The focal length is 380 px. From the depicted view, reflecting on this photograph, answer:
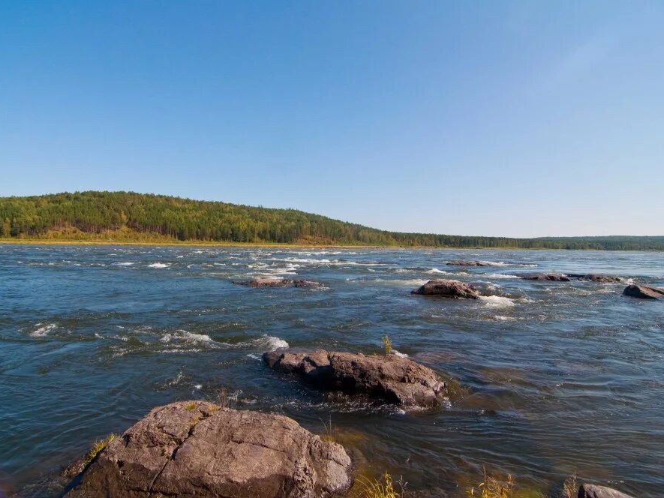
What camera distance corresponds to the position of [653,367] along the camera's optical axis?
11284 mm

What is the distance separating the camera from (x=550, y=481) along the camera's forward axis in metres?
5.77

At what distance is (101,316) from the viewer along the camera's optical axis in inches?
647

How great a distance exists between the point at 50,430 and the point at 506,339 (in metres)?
14.0

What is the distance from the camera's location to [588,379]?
10205mm

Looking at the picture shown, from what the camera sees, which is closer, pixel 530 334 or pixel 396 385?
pixel 396 385

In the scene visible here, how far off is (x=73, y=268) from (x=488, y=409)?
139ft

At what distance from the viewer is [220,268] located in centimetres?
4431

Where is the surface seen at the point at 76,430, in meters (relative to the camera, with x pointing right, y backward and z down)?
(-4.63, -6.85, 3.31)

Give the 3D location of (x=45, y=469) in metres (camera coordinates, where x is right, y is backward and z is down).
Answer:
(-4.36, -5.72, 3.35)

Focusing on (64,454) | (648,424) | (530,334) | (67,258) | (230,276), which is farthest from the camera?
(67,258)

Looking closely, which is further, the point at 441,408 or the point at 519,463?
the point at 441,408

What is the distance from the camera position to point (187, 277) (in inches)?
1321

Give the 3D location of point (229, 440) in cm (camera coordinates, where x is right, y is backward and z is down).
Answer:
(-147, -544, 274)

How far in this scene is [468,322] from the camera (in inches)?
689

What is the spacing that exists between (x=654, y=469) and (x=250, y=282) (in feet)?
84.7

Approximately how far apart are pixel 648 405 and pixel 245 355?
10127 millimetres

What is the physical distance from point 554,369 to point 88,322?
16.8m

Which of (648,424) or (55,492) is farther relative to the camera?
(648,424)

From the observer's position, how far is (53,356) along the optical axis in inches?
430

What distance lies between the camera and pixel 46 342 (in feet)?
40.5

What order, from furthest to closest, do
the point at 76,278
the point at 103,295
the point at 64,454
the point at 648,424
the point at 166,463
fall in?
the point at 76,278
the point at 103,295
the point at 648,424
the point at 64,454
the point at 166,463

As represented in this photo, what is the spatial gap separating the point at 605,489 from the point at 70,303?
878 inches
